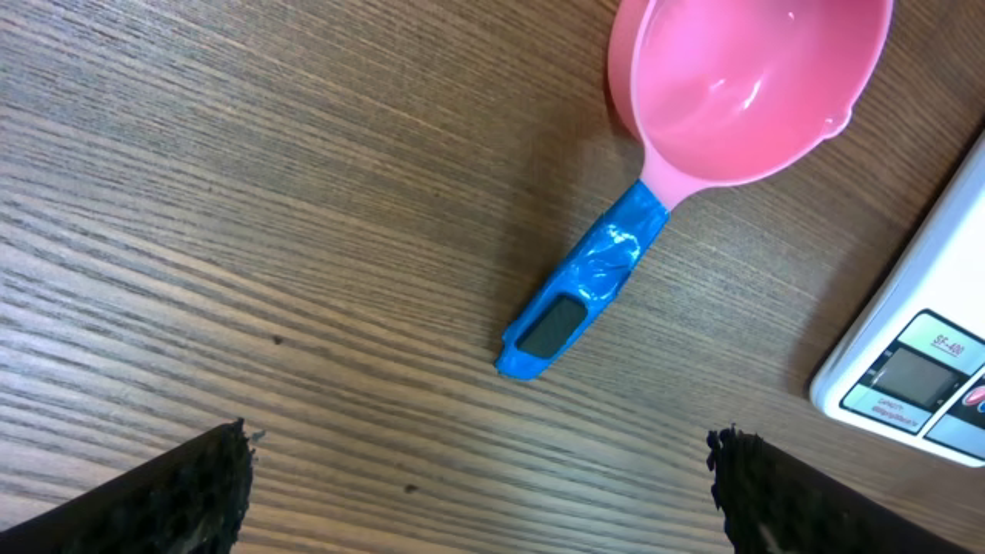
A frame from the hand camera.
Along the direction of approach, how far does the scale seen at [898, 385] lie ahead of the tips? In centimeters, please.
Around 11.3 centimeters forward.
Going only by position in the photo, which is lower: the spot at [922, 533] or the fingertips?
The spot at [922, 533] is lower in the photo.
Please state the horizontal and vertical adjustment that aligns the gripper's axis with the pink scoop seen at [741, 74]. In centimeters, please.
Aligning the claw with the pink scoop seen at [741, 74] in the gripper's own frame takes 8.3 centimeters to the right and 6.1 centimeters up.
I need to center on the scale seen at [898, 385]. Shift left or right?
My answer: right.
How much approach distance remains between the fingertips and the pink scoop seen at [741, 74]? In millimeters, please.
108 millimeters from the fingertips.
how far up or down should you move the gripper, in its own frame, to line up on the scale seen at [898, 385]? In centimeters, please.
The up/down move of the end effector in its own frame that lines it up with the scale seen at [898, 385] is 7.2 centimeters down.
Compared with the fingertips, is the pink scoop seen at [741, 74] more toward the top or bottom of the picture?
The pink scoop seen at [741, 74] is nearer the top of the picture than the fingertips.
